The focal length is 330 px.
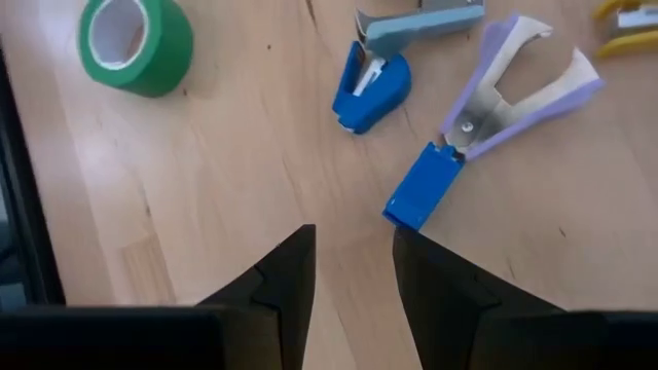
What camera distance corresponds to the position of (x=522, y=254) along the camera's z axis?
0.142m

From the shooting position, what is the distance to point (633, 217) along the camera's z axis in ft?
0.425

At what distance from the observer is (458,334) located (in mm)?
66

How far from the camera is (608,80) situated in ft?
0.436

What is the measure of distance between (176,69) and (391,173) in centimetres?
13.6

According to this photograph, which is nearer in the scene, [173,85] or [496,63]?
[496,63]

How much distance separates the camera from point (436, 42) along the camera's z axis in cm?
15.3

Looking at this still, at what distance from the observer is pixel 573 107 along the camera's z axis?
136 millimetres

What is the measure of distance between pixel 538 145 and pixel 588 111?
0.023 metres

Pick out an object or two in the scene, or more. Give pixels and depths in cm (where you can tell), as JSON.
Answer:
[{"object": "small blue stapler", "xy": [371, 76], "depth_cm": 14.8}, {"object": "green tape roll", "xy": [134, 41]}, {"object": "lilac-and-blue stapler remover", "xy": [483, 113], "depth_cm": 13.6}]

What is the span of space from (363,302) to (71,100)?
9.25 inches

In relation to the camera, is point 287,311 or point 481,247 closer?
point 287,311

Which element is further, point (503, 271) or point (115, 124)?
point (115, 124)

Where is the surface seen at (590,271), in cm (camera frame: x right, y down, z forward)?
(10.6, 3.5, 13.4)

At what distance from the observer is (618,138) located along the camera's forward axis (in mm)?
132

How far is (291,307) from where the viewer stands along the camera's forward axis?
6.8 centimetres

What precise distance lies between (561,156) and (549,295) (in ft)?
0.191

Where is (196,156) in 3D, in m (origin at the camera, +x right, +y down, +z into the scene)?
(-0.076, -0.016, 0.193)
